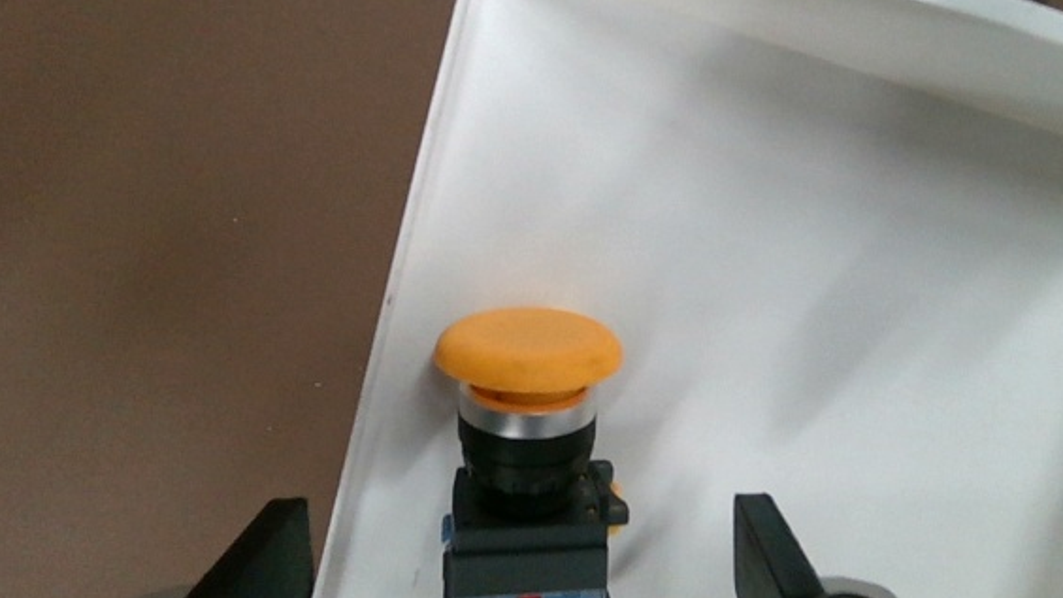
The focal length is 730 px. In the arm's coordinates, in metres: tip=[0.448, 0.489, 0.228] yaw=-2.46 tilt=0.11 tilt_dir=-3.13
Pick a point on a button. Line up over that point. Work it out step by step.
Button: pixel (524, 431)
Where the gripper would land: (521, 508)
Error right in the picture: about 0.001 m
Error up in the picture: about 0.026 m
Picture right, in the arm's axes = (cos(yaw), sin(yaw)) = (cos(-2.46), sin(-2.46)) = (-0.777, -0.630)
Picture up, in the arm's axes = (-sin(yaw), cos(yaw)) = (0.630, -0.777)
Move = error right * picture right + error up * picture up = 0.001 * (-0.777, -0.630) + 0.026 * (0.630, -0.777) = (0.016, -0.021) m
New position = tip + move = (0.448, 0.489) + (0.016, -0.021) = (0.464, 0.468) m
Length of the move = sqrt(0.016^2 + (-0.021)^2) = 0.026 m
Lined up to begin with (within 0.02 m)? 0.026 >= 0.02, so no
